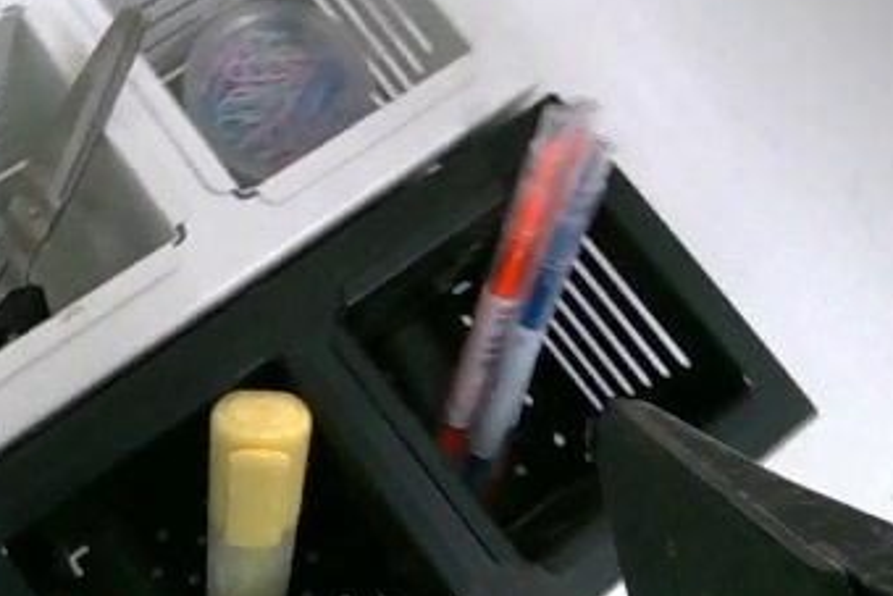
Q: whats the distance gripper tips -> the yellow highlighter at pixel <261, 426>
In m, please. Roughly is fine. Format: JSON
A: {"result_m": 0.09}
